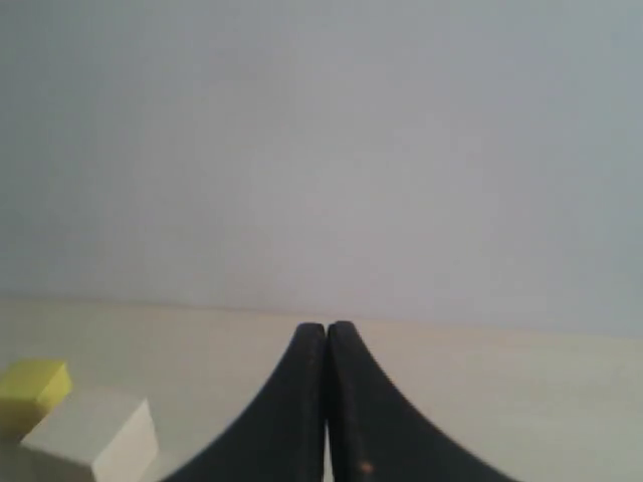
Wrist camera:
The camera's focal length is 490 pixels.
- Please say if the large cube located at (93,434) is on the left or right of the tool.
- Left.
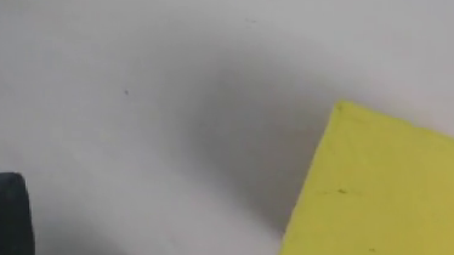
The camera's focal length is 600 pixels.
- Please say if the bright yellow cube located at (393,241) is on the left or right of the tool.
- Right.
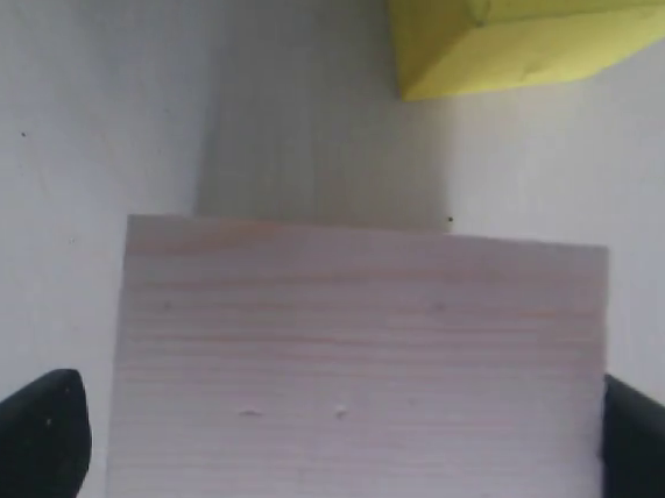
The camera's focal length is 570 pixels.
- Please say if the bright yellow cube located at (523,38) is on the left or right of the tool.
- Right.
